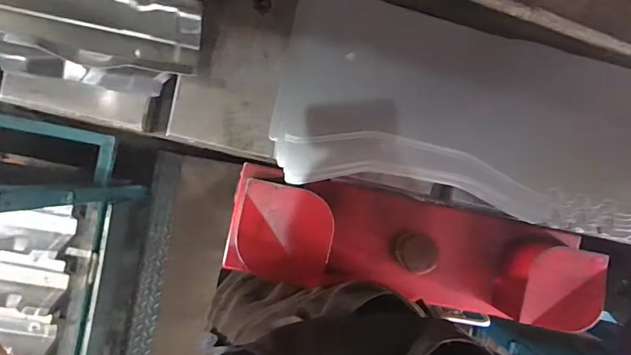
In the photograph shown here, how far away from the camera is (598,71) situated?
726mm

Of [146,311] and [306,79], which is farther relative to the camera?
[146,311]

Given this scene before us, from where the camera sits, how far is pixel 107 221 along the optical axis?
112.5cm

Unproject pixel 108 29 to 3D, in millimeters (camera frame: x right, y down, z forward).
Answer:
(-219, -156, 474)

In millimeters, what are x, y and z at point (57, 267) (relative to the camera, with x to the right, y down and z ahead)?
(-611, 217, 1033)

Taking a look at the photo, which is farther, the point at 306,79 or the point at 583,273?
the point at 583,273

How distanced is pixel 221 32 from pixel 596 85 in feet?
2.167

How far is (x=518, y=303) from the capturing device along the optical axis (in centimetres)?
55.8

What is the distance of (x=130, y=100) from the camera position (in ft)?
1.815

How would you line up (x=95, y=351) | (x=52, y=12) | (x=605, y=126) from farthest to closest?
(x=95, y=351), (x=605, y=126), (x=52, y=12)

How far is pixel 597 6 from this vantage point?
1.787 feet

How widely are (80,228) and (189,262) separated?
29.2 cm

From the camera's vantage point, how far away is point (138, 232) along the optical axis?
4.861 ft

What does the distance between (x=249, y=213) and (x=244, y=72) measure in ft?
0.631

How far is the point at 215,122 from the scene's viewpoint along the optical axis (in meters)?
0.574

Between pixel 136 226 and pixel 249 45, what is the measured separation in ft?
3.564

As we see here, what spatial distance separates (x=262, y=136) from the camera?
57.0cm

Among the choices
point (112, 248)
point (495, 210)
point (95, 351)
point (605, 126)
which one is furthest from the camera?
point (112, 248)

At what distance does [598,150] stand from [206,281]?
102.9 cm

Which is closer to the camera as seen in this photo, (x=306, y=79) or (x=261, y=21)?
(x=306, y=79)

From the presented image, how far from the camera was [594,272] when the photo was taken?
1.845 ft

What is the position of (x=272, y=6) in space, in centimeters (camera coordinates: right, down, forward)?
(-5.5, -22.4, 56.6)

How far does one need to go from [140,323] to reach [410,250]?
3.954ft
